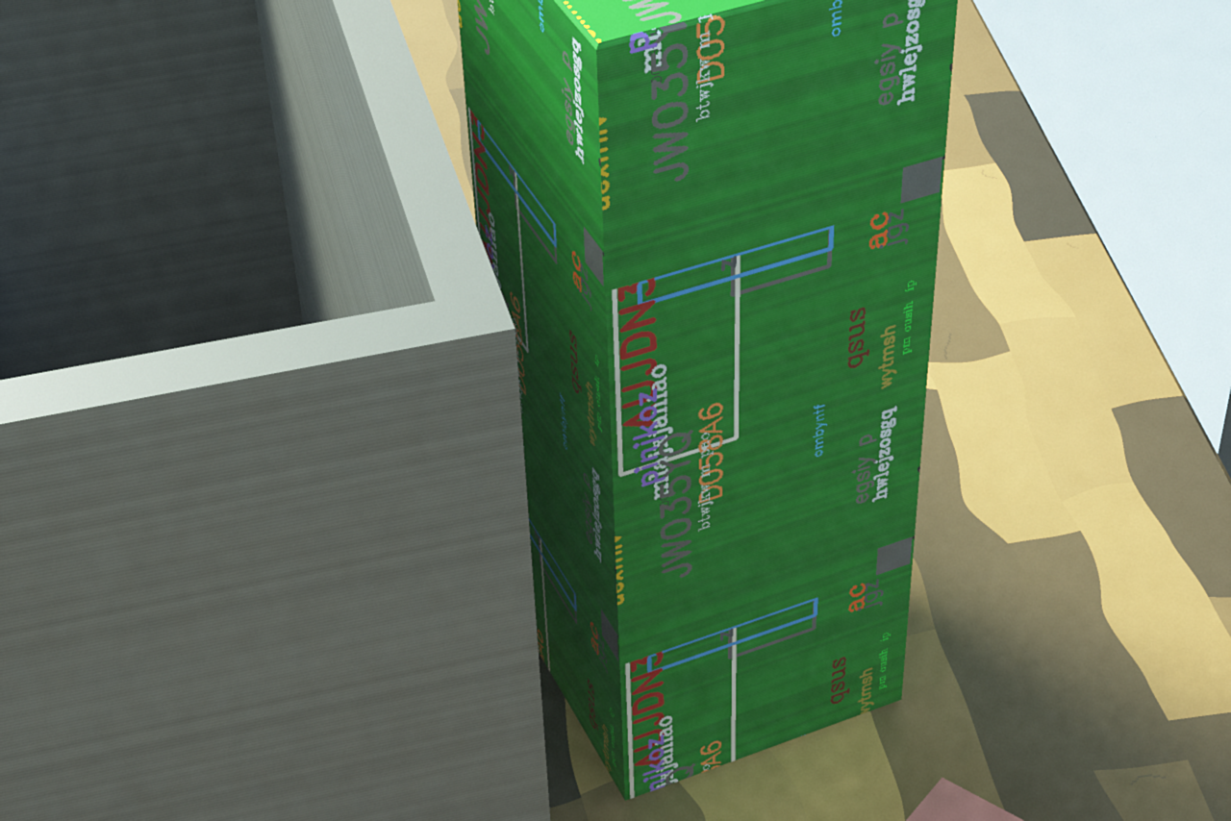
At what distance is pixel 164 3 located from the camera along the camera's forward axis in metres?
0.583

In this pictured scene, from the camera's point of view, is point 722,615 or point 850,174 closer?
point 850,174

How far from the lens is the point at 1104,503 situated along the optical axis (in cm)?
59.8

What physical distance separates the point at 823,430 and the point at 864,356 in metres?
0.019

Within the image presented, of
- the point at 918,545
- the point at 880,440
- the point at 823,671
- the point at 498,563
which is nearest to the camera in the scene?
the point at 498,563

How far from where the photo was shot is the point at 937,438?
62.0 cm

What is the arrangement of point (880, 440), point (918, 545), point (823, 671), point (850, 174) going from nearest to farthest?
1. point (850, 174)
2. point (880, 440)
3. point (823, 671)
4. point (918, 545)

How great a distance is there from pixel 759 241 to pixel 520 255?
2.40 inches

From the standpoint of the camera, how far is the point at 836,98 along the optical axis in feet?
1.387

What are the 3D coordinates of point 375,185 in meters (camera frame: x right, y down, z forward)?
(-0.039, -0.037, 0.364)

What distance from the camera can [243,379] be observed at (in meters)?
0.300

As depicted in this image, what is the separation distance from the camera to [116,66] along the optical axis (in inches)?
23.28

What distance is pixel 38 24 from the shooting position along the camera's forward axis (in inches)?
22.75

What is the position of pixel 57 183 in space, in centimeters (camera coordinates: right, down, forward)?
(-15.1, -6.2, 60.8)

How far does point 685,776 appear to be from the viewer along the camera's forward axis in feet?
1.732

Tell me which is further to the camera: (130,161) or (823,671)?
(130,161)

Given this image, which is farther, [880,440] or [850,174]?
[880,440]

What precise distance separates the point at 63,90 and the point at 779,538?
0.236 m

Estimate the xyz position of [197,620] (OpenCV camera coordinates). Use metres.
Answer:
(-0.060, 0.030, 0.325)

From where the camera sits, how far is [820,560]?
50.2 centimetres

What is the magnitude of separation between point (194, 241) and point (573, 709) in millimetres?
184

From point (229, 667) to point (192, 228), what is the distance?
316 mm

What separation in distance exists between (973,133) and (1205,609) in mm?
221
